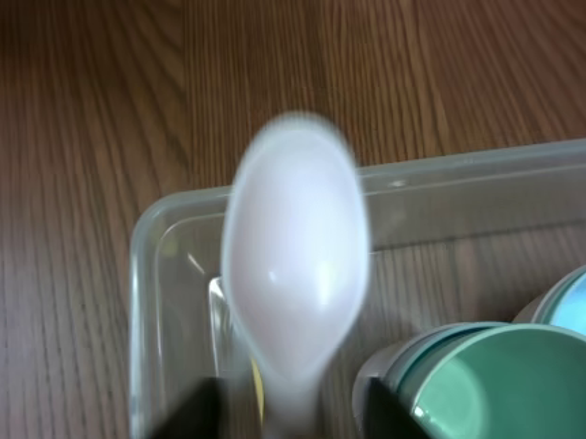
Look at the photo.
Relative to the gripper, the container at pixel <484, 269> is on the right.
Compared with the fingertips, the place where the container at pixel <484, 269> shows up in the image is higher.
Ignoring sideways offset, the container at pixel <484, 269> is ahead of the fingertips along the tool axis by 15.8 centimeters.
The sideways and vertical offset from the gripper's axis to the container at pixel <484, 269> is 11.6 centimeters right and 5.1 centimeters down.
